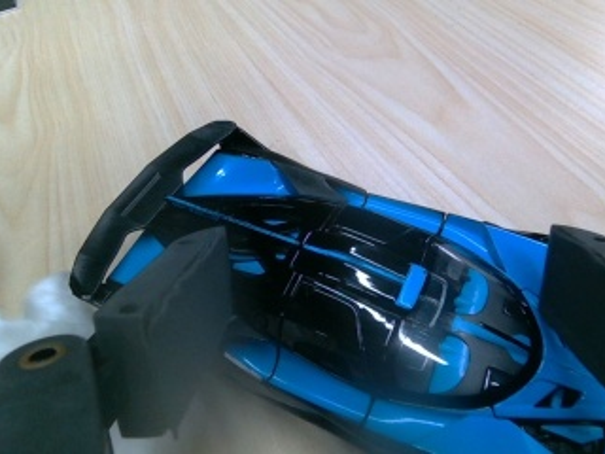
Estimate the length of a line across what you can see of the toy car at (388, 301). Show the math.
Real span: about 6.2 cm
Edge pixels: (343, 427), (423, 207)
Apparent span = sqrt((423 - 343)^2 + (427 - 207)^2) = 234 px
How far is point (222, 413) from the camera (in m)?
0.115
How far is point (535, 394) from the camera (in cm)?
9.0
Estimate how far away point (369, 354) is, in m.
0.092
